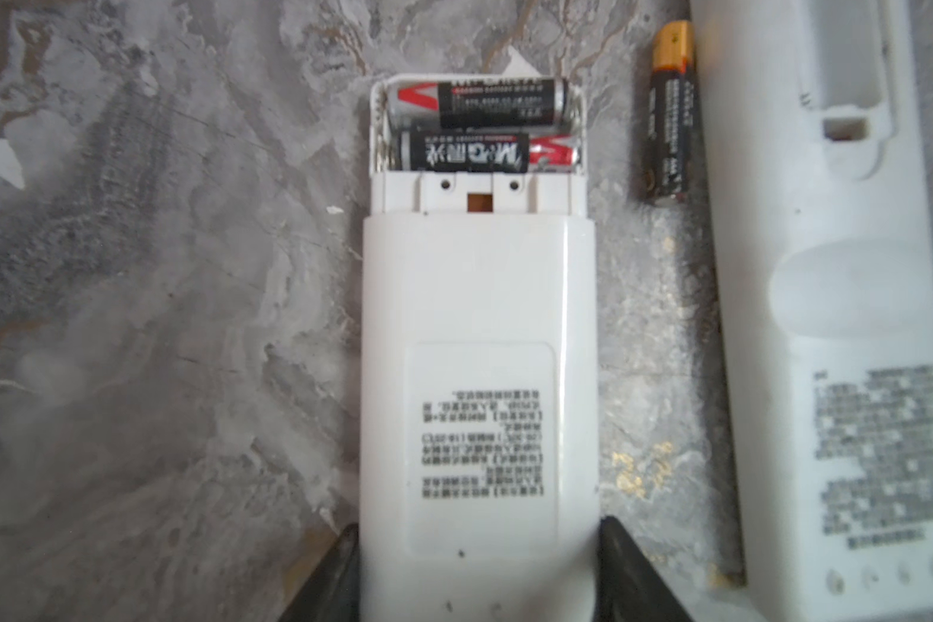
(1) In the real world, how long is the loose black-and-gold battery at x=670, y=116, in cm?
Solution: Estimated 4.4 centimetres.
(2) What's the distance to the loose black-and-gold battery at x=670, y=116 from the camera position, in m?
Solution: The depth is 0.102 metres.
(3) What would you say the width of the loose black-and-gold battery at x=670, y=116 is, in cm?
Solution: About 1.1 centimetres, judging by the image.
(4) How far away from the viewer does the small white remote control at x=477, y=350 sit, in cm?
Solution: Estimated at 8.6 centimetres.
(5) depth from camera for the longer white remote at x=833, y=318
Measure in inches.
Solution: 3.6 inches.
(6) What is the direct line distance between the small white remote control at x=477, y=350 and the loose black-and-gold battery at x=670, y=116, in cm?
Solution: Approximately 7.6 centimetres.
